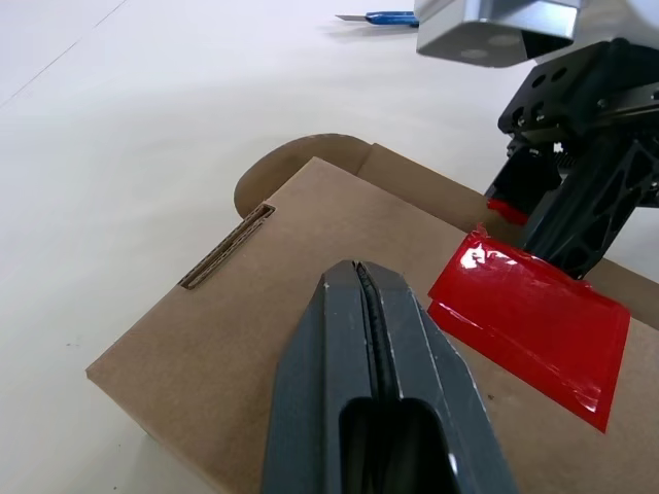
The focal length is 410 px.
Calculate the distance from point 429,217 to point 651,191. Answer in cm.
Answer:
About 8.0 centimetres.
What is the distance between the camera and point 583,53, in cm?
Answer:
About 12.8 centimetres.
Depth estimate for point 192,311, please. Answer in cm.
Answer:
About 9.8 centimetres.
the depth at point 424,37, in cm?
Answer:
About 12.7 centimetres.
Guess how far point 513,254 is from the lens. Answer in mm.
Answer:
About 111 millimetres.
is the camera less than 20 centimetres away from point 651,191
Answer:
Yes.
